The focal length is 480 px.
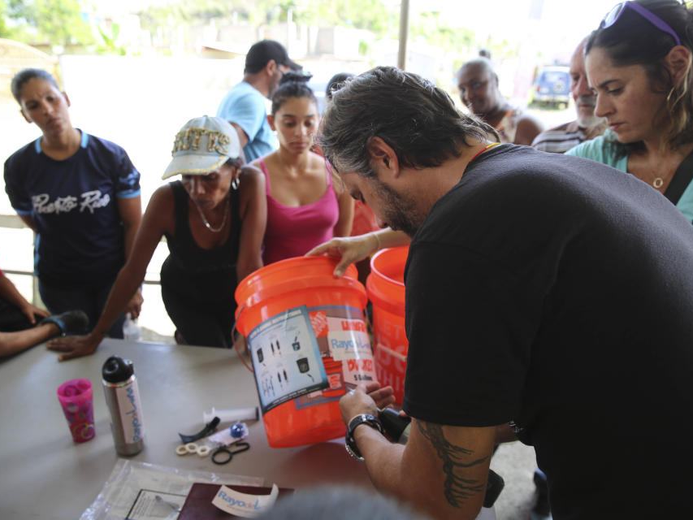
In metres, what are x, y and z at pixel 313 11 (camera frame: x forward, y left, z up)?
(5.78, 0.40, 2.98)

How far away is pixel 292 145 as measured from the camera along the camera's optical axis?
2.15 m

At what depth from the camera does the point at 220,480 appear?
1.09 meters

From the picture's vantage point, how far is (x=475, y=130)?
36.4 inches

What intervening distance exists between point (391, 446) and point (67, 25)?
10.3 meters

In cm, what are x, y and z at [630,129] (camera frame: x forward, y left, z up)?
(143, -84, 39)

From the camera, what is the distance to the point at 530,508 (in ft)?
6.59

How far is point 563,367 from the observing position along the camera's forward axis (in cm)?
68

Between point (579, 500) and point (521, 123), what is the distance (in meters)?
2.45

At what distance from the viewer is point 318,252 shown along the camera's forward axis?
4.45ft

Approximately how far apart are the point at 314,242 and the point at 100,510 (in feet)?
4.26

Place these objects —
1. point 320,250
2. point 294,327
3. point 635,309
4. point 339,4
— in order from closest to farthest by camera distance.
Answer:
1. point 635,309
2. point 294,327
3. point 320,250
4. point 339,4

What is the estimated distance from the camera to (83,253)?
219 centimetres

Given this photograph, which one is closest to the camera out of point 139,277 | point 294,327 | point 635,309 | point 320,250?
point 635,309

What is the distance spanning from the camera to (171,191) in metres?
1.78

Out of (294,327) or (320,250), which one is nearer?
(294,327)

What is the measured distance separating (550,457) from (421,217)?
18.3 inches

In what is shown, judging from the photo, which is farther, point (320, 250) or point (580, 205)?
point (320, 250)

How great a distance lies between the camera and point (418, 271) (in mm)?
701

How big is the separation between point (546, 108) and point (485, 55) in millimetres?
3839

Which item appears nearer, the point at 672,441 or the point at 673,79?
the point at 672,441

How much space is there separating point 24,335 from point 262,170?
1.10 meters

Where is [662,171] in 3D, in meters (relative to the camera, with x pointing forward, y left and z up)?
(1.46, -0.96, 0.27)
